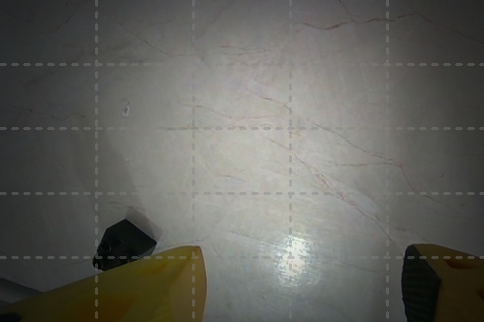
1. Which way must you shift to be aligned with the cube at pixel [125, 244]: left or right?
left
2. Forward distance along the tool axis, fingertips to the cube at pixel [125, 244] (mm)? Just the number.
148
